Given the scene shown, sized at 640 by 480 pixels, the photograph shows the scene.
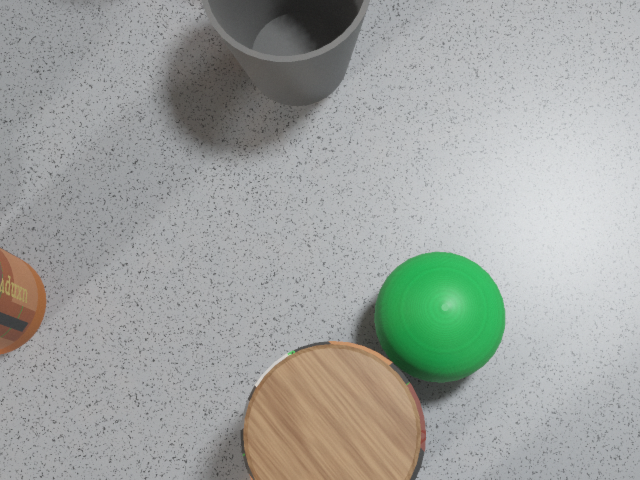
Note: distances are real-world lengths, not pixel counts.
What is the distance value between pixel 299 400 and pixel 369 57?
0.751 feet

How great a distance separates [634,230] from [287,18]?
0.758ft

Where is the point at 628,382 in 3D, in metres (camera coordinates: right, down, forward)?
(0.165, 0.076, 0.523)

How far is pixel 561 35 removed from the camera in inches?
22.27

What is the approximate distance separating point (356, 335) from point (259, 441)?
12.5cm

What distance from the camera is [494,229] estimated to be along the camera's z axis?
1.782 ft

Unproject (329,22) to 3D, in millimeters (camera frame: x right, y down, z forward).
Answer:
(5, -126, 566)

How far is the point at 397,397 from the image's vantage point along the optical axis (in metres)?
0.424

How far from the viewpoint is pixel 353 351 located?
429 millimetres

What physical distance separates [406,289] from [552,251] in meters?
0.107

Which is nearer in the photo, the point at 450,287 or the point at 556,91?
the point at 450,287

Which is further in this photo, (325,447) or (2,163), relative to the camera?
(2,163)

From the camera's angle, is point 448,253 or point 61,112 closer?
point 448,253

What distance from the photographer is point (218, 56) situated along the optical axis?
1.873 feet

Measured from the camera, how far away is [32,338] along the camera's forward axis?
0.540 metres

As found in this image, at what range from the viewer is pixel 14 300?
494 mm

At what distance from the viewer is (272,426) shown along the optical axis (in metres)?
0.423

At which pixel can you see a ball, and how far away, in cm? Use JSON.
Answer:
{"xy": [439, 317], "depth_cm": 46.8}
